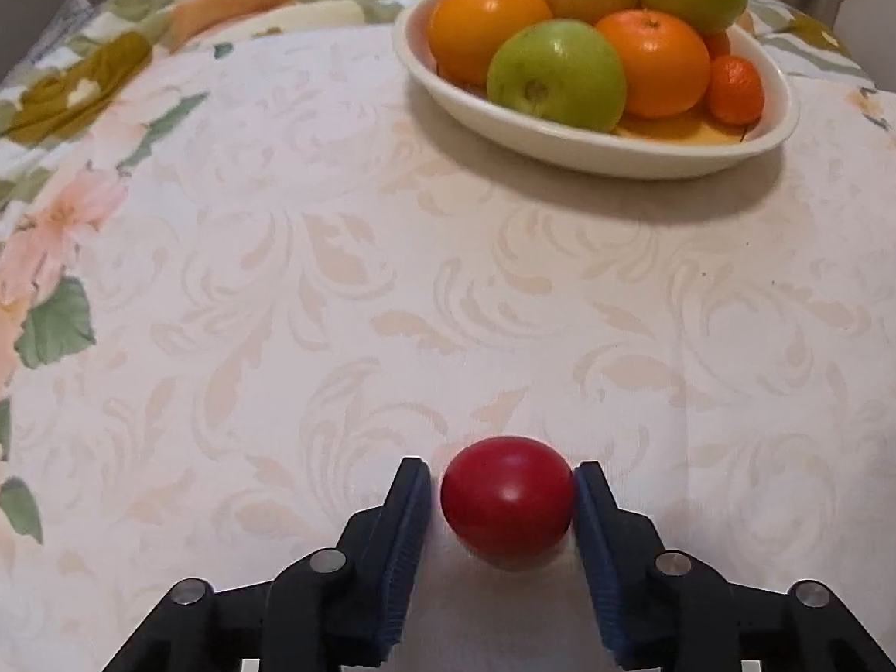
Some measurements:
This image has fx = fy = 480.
Input: Look at the red tomato located at (507, 491): is the orange located at (661, 53) to its left or its right in the photo?
Output: right
Input: would the red tomato located at (507, 491) travel farther from the camera or closer to it on its way to the orange located at (661, 53)?
Output: farther
Input: Does the red tomato located at (507, 491) span more than 0.01 m in width?
Output: yes
Input: Down or up: in the picture, where is the red tomato located at (507, 491) compared with the orange located at (661, 53)?
Output: down
Input: Hey, the place where the green fruit located at (559, 71) is: how would the orange located at (661, 53) have to move to get there, in the camera's left/right, up/down and forward/back? Report lengths in metres. Positive means right and up and forward.
Output: (-0.046, -0.026, -0.017)
